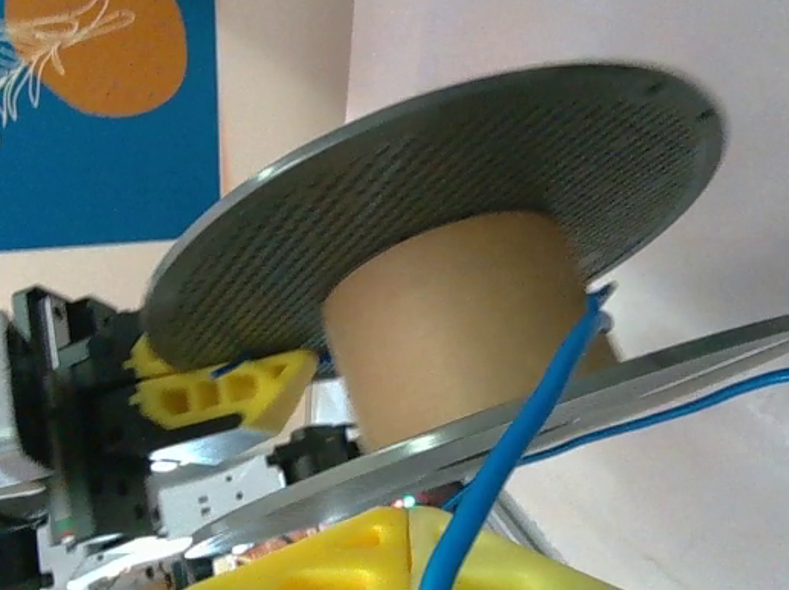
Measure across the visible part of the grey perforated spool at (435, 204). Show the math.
True size ≈ 16.0 cm
Edge pixels: (153, 278), (720, 131)
Size in the image = sqrt((720 - 153)^2 + (278 - 131)^2) = 586 px
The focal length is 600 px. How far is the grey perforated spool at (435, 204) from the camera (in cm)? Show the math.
Depth = focal length * true size / size in the image = 600 * 16.0 / 586 = 16.4 cm
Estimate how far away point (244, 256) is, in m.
0.152
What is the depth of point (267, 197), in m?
0.131
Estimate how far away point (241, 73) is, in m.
0.659
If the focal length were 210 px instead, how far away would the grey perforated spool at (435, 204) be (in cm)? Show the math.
Depth = focal length * true size / size in the image = 210 * 16.0 / 586 = 5.7 cm
